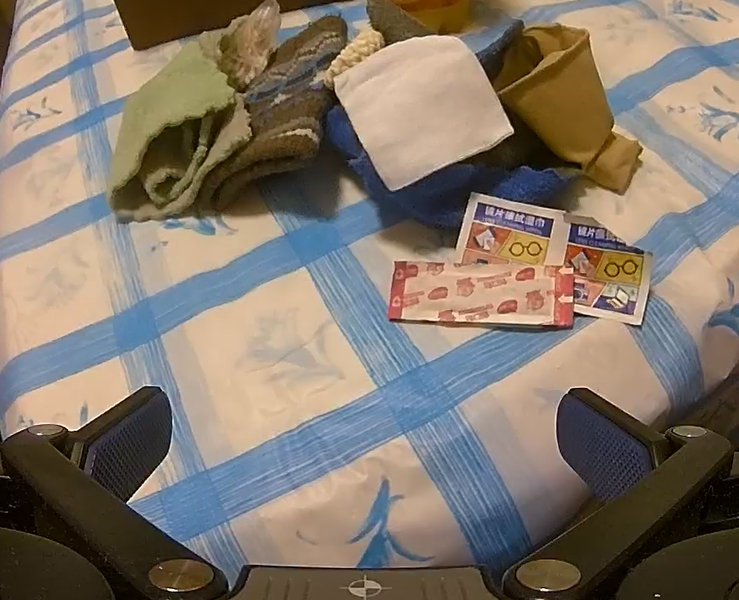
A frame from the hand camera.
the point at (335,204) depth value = 363 millimetres
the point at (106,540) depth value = 64 millimetres
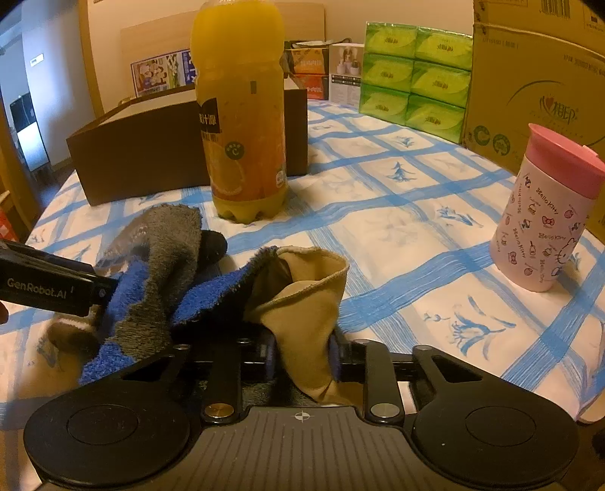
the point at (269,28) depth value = 180 millimetres
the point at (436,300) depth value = 202 millimetres
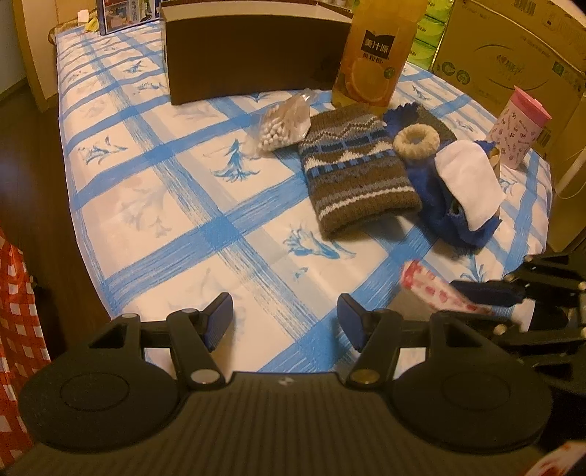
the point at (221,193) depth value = 235 millimetres
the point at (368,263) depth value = 214 millimetres
